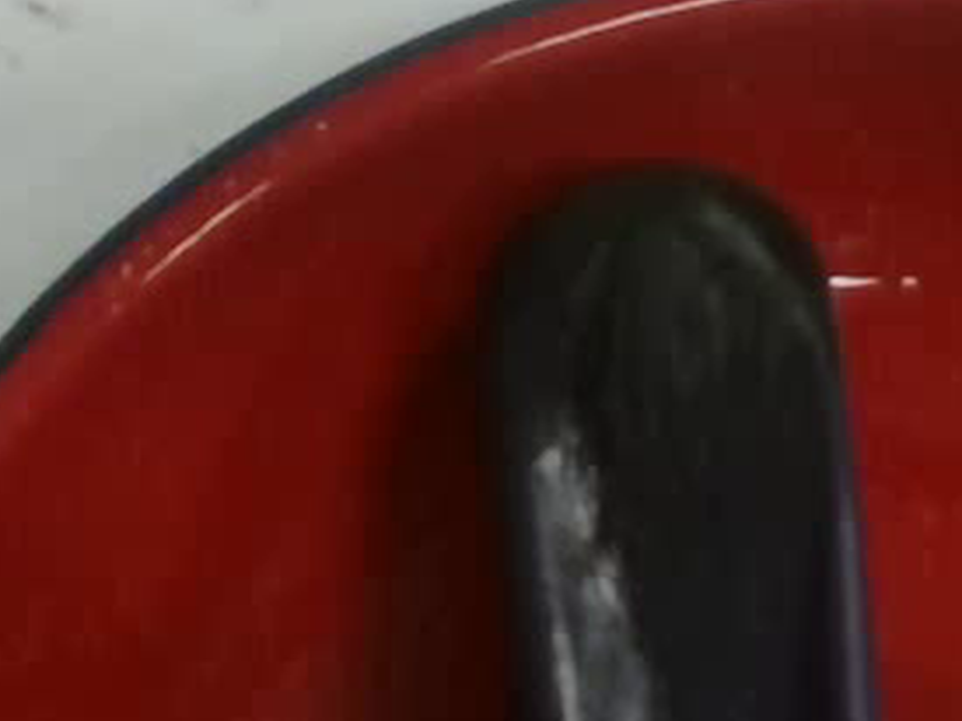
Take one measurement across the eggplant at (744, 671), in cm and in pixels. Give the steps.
Physical size ≈ 3.4 cm
Edges: (519, 691), (868, 661)
Apparent size = √((868 - 519)² + (691 - 661)²) = 350 px
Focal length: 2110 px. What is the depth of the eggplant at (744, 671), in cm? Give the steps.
Distance from the camera = focal length · physical size / apparent size = 2110 · 3.4 / 350 = 20.5 cm
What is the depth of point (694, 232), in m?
0.224
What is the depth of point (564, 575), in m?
0.211
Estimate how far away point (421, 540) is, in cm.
24.1
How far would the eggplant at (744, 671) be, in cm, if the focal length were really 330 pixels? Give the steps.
Distance from the camera = focal length · physical size / apparent size = 330 · 3.4 / 350 = 3.2 cm
